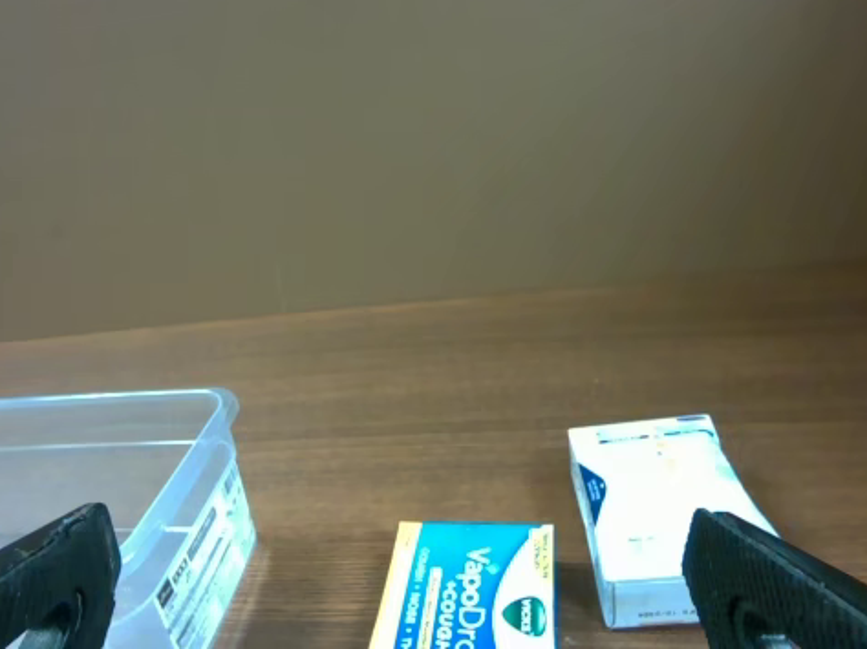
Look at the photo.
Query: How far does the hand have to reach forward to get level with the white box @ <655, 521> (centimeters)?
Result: That'd be 13.8 cm.
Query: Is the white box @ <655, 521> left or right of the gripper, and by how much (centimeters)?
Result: Just about 10.9 cm right.
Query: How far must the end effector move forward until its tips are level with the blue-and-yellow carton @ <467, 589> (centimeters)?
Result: About 12.2 cm.
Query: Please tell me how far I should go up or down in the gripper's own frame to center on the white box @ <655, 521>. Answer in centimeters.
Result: Go 12.8 cm down.
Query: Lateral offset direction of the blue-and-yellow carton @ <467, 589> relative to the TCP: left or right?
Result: The blue-and-yellow carton @ <467, 589>? right.
